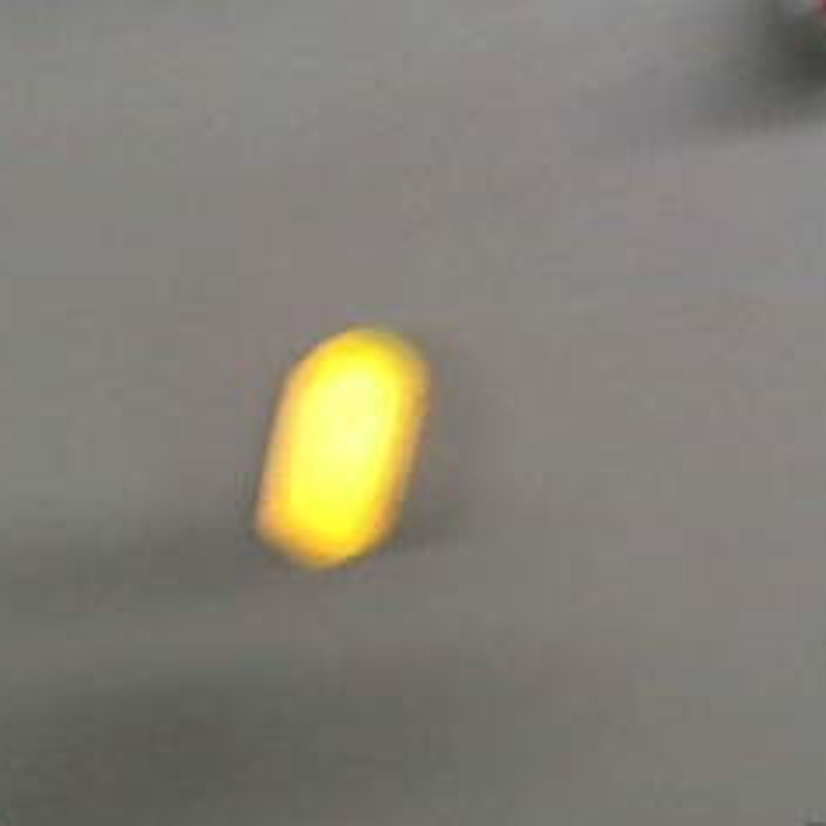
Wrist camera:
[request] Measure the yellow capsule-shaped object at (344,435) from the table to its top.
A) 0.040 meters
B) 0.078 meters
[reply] A
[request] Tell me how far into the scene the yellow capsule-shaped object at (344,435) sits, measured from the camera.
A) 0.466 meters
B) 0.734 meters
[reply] A
